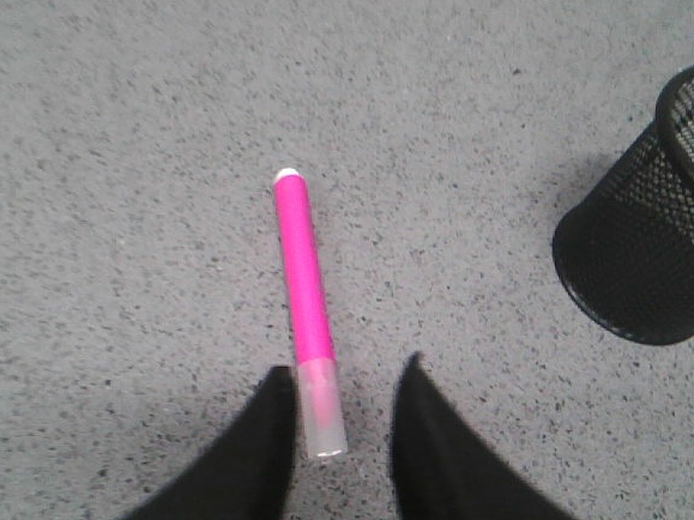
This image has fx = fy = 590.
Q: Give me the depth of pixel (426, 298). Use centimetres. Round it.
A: It's roughly 28 centimetres from the lens.
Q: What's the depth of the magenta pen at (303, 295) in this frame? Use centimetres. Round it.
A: I'd say 25 centimetres.
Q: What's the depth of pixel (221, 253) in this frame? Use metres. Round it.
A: 0.27 metres.
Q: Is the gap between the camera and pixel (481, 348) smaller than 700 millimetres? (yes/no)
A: Yes.
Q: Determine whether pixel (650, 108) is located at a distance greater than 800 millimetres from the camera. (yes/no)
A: No.
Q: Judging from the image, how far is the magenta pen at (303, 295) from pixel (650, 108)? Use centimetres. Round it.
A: Close to 26 centimetres.
